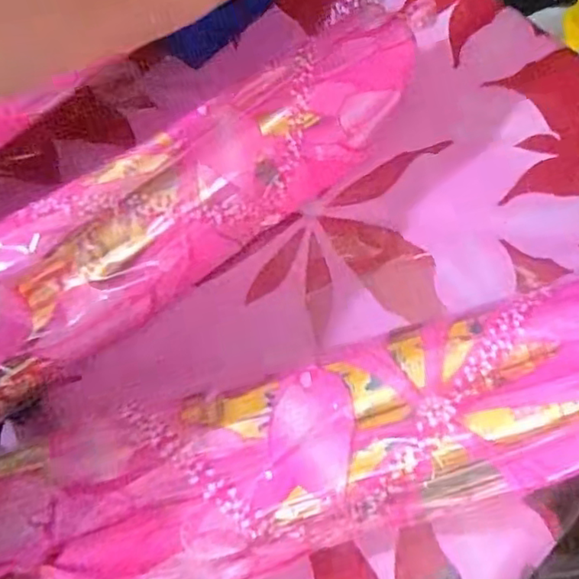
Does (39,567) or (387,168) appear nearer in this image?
(39,567)

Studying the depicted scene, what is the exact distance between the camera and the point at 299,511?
0.290m

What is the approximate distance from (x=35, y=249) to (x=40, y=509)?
0.133m

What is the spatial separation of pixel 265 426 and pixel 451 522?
116mm

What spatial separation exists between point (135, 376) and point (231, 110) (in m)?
0.170

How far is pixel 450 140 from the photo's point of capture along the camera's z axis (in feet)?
1.376

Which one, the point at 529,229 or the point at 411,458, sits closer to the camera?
the point at 411,458

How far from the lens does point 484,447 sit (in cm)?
28.7

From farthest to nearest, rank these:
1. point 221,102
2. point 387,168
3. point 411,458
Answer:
point 387,168, point 221,102, point 411,458

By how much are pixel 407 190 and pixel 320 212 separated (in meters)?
0.063

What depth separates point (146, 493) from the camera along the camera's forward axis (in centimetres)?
29.7

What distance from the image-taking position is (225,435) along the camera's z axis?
30.2cm

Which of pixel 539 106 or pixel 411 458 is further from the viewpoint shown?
pixel 539 106

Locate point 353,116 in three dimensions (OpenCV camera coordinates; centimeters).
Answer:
(4.2, -11.5, 37.6)

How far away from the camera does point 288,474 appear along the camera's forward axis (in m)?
0.290

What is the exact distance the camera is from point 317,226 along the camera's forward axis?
40.5 cm

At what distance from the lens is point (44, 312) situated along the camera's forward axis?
0.347 metres

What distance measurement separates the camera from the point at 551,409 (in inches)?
11.01

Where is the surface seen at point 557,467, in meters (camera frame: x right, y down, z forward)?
(0.128, 0.081, 0.293)

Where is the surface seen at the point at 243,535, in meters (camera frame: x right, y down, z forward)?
(-0.019, 0.105, 0.293)

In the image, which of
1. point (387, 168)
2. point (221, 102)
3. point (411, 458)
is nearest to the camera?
point (411, 458)

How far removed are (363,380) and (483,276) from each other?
0.130 metres

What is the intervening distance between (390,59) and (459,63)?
0.100 m
